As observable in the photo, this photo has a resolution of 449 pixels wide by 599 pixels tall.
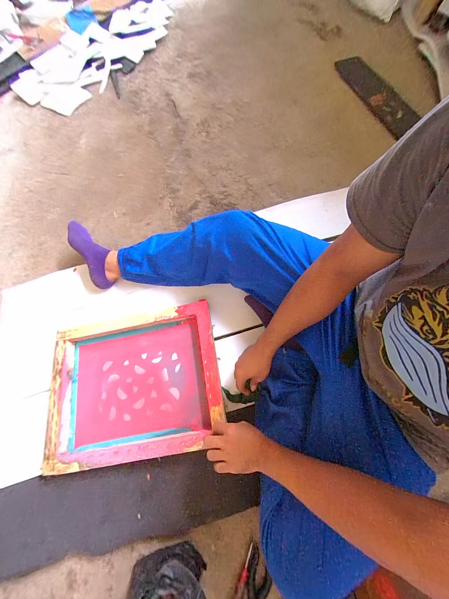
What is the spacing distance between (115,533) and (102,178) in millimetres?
1123

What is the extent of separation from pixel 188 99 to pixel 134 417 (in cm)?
124.8

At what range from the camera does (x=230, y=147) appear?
862mm

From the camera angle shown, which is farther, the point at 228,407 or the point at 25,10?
the point at 25,10

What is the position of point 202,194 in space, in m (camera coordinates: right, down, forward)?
(-0.085, -0.400, 0.823)

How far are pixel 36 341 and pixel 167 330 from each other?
41.8cm

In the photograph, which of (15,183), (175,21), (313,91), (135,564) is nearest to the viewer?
(135,564)

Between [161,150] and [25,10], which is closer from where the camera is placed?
[161,150]

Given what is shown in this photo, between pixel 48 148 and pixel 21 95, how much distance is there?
371 millimetres

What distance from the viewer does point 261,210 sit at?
749 millimetres

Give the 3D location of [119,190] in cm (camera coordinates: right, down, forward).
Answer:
(-41.1, -42.4, 84.5)

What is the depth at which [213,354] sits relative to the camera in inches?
23.83

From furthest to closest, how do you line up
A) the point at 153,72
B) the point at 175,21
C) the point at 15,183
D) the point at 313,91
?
the point at 175,21 → the point at 153,72 → the point at 15,183 → the point at 313,91

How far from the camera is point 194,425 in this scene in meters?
0.583

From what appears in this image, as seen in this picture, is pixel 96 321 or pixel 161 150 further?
pixel 161 150

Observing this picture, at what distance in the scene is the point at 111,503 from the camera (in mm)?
542

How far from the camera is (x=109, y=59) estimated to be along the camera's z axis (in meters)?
0.995

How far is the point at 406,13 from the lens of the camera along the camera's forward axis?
783 mm

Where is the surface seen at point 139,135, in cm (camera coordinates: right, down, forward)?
(-36.3, -70.1, 92.8)

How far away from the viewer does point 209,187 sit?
0.828 metres

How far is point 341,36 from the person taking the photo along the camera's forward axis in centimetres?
66.9

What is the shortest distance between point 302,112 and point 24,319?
125.2cm

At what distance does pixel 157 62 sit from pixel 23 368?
139.5 cm
